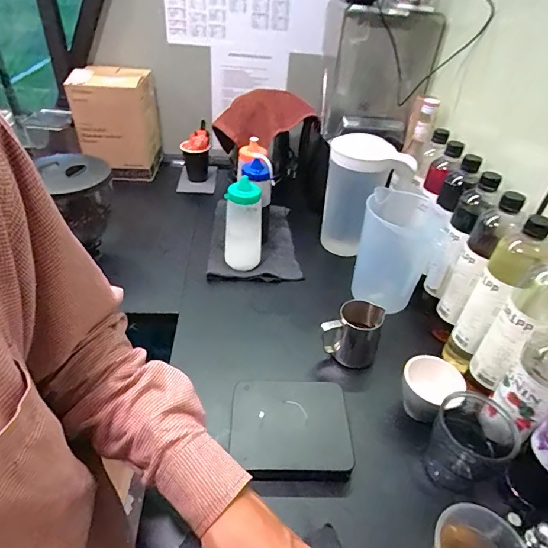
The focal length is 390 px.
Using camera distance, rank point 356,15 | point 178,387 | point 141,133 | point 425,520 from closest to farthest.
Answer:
point 178,387, point 425,520, point 356,15, point 141,133

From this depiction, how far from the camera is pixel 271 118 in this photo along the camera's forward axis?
0.923 m

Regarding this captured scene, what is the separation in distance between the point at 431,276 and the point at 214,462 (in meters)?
0.554

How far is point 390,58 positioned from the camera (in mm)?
823

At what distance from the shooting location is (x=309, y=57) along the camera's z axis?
1009 mm

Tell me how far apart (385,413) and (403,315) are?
0.752 feet

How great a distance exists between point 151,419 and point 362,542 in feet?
0.970

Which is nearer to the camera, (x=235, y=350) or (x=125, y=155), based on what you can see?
(x=235, y=350)

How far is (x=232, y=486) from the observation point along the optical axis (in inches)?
13.68

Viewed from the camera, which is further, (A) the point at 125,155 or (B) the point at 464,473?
(A) the point at 125,155

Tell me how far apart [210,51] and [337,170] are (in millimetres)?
532

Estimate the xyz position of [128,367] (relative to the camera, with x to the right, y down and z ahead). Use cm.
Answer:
(-13.9, 9.0, 37.8)

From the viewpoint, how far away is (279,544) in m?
0.320

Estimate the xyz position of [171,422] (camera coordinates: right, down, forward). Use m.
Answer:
(-0.093, 0.135, 0.357)

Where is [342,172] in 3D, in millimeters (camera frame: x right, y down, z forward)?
(136, -201, 771)

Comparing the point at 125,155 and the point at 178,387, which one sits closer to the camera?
the point at 178,387

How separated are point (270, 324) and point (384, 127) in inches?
22.20

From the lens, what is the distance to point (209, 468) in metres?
0.351

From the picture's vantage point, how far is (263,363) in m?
0.682

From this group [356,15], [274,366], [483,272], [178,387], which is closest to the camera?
[178,387]

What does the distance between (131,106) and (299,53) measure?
0.460 m

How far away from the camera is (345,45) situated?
82.4 cm

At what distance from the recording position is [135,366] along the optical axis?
1.257ft
